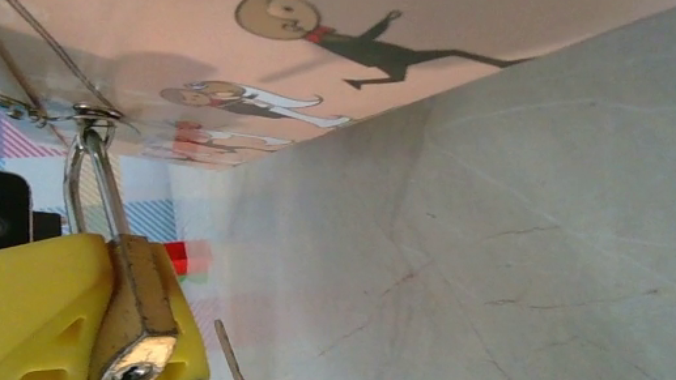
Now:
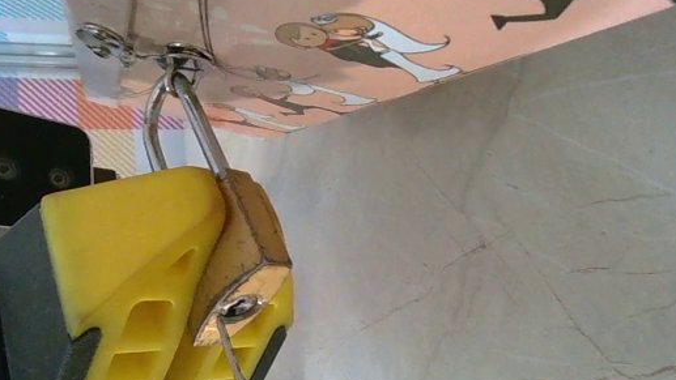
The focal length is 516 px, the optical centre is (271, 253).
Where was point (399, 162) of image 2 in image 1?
[339, 189]
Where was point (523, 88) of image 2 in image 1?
[434, 117]
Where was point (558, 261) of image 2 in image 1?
[474, 293]
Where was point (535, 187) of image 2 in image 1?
[450, 217]
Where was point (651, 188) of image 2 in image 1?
[545, 221]
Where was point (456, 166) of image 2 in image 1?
[385, 194]
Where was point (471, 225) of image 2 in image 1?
[400, 253]
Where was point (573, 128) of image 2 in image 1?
[477, 158]
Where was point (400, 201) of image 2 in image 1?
[342, 228]
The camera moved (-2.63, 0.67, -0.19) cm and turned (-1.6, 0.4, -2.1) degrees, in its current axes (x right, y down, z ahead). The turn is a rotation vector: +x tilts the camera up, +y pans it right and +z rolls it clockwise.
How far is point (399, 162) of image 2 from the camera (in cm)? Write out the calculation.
Match in image 1: (339, 189)
Lens distortion: small
Corrected for the turn = (339, 189) rotated by (1.6, -0.4, 2.1) degrees = (338, 177)
Parallax in x = 338 - 399 = -61 px
Pixels from centre = 338 - 271 = 67 px
Depth = (focal length × move right - pixels from centre × move ahead) / parallax = (516 × (-2.63) - 67 × (-0.19)) / (-61) = (-1357.08 - (-12.73)) / (-61) = -1344.35 / (-61) = 22.0 cm
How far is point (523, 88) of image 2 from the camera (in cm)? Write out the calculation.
Match in image 1: (434, 117)
Lens distortion: small
Corrected for the turn = (434, 117) rotated by (1.6, -0.4, 2.1) degrees = (436, 108)
Parallax in x = 436 - 523 = -87 px
Pixels from centre = 436 - 271 = 165 px
Depth = (focal length × move right - pixels from centre × move ahead) / parallax = (516 × (-2.63) - 165 × (-0.19)) / (-87) = (-1357.08 - (-31.35)) / (-87) = -1325.73 / (-87) = 15.2 cm
